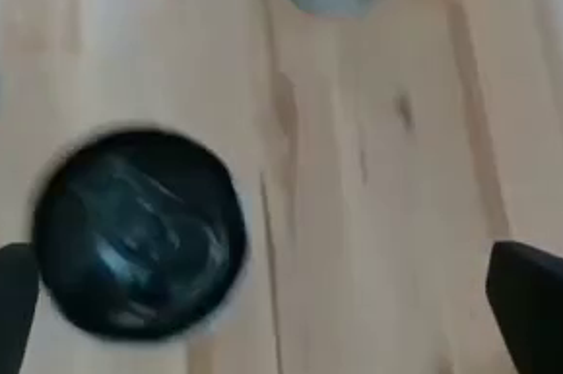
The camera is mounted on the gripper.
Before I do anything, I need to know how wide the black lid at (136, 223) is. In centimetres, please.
Just about 5.2 cm.

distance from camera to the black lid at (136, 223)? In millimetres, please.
Close to 158 mm.

